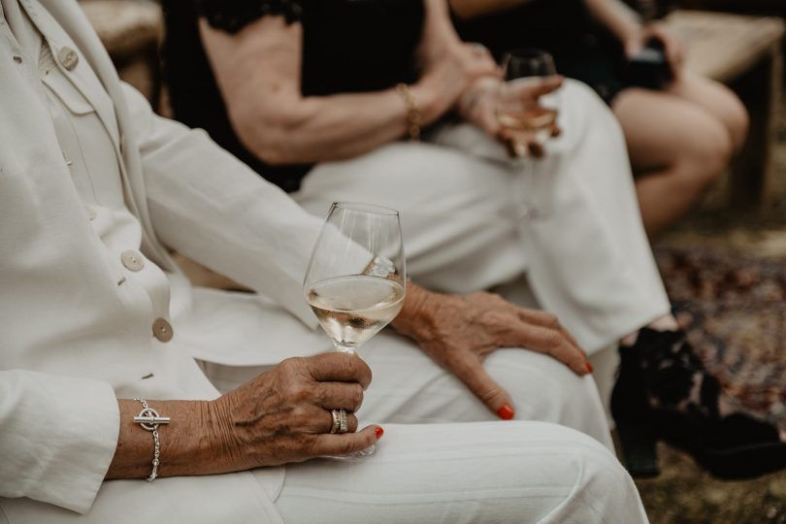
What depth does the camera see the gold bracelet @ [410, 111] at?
It's roughly 1.61 m from the lens.
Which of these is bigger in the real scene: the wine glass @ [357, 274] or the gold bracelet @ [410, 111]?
In real life, the wine glass.
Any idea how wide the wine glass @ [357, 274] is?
Around 0.08 m, I'd say.
